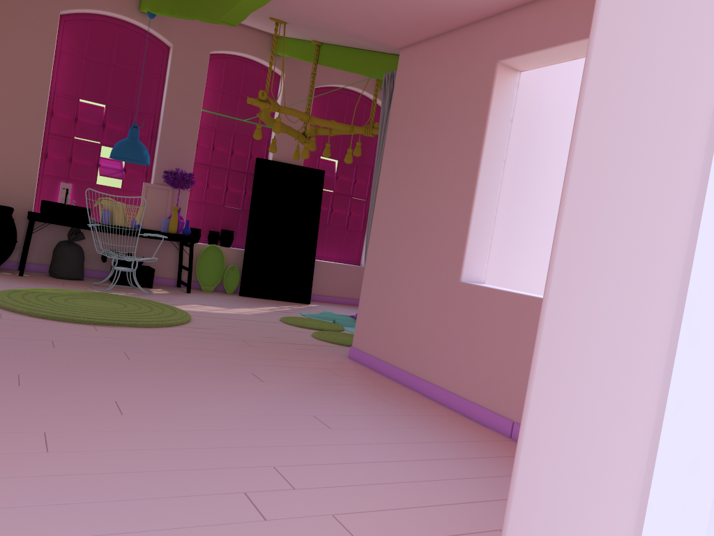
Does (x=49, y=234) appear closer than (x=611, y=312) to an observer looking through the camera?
No

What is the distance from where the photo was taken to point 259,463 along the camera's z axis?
287 centimetres

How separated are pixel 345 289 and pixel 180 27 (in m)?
4.92

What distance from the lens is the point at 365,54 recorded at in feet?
23.1

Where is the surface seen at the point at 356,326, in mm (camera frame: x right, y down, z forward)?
(-3, 484, 5855)

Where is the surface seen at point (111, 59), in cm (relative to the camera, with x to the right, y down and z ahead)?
(-351, -309, 887)

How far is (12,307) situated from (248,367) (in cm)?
237

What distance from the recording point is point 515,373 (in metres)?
4.03

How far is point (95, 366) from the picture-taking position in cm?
410

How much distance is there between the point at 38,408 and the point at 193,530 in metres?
1.44

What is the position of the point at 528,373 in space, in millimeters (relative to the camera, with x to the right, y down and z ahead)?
(1090, 623, 3938)

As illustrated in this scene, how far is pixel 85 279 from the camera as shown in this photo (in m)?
8.56

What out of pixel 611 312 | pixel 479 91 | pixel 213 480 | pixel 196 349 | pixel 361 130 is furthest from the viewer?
pixel 361 130

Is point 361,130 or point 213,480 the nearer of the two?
point 213,480

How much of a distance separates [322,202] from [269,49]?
2.61 metres

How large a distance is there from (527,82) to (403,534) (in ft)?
12.0

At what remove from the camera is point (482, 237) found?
184 inches

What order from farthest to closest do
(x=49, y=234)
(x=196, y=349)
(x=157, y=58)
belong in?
(x=157, y=58), (x=49, y=234), (x=196, y=349)

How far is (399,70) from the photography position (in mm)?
5715

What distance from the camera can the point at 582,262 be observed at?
3.09 ft

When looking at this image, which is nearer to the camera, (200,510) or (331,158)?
(200,510)

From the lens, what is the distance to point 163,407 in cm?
347

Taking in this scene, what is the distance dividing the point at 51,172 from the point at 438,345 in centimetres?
658
